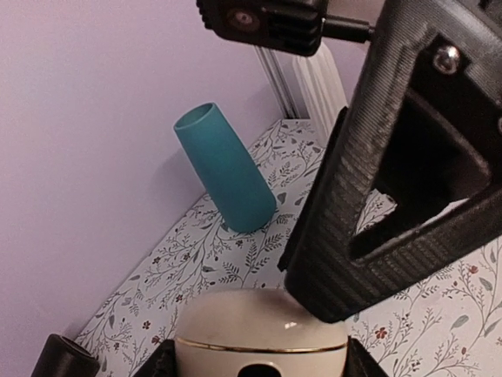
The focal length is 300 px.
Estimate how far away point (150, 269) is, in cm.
54.2
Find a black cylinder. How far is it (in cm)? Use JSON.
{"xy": [63, 373], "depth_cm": 32.9}
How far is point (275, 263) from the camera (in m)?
0.441
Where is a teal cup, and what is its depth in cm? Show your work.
Location: (236, 185)
Edge pixels: (191, 109), (260, 227)
Size in pixels = √((260 − 191)² + (227 − 109)²) = 137 px
True size ≈ 22.3 cm
Distance from the camera = focal length × true size ÷ size in pixels = 300 × 22.3 ÷ 137 = 48.8 cm
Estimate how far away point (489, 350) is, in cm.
22.4
